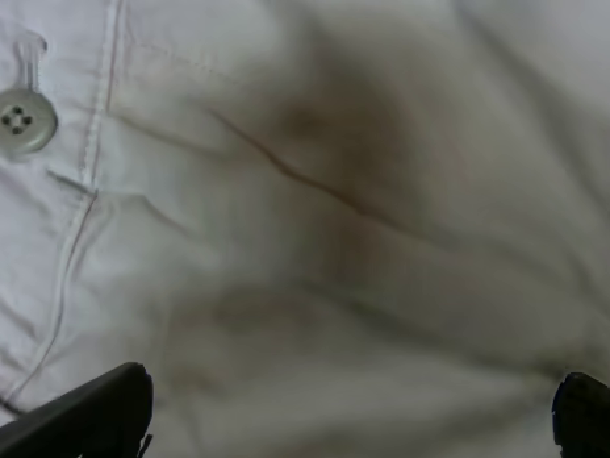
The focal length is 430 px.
How far must the jaws travel forward to reach the level of the button? Tell me briefly. I'd say 5.9 cm.
What left-right and up-down translation of the end effector aligns it with the button, leaving depth alone? Tell me briefly. 10.1 cm left and 4.9 cm up should do it.
Forward distance along the approach axis, fingertips to the cloth seen at [374, 209]? Tell me briefly. About 3.7 cm, forward only.
In the wrist view, how should the gripper be shifted to sit in line with the cloth seen at [374, 209]? Tell me briefly. It needs 0.6 cm right and 2.8 cm up.
